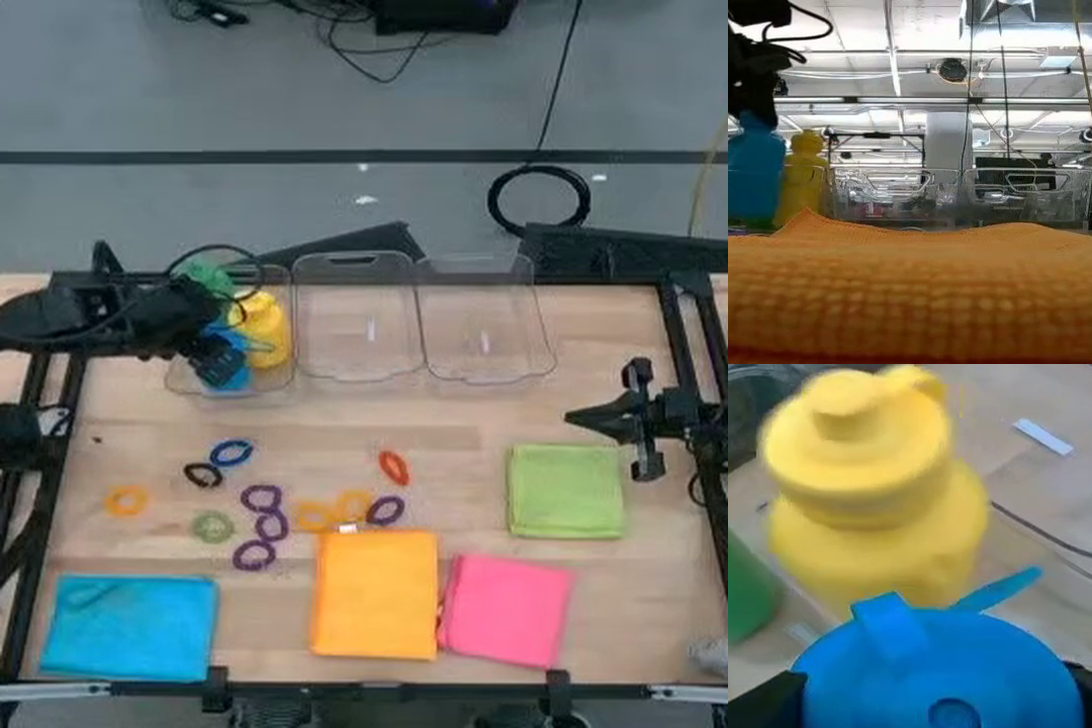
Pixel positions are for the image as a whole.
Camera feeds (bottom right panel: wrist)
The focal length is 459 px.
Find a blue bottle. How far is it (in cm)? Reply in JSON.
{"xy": [940, 720], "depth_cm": 8.4}
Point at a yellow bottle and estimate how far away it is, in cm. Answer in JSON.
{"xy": [872, 491], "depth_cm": 14.4}
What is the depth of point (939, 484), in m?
0.15
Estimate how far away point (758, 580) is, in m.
0.25
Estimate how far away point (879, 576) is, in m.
0.16
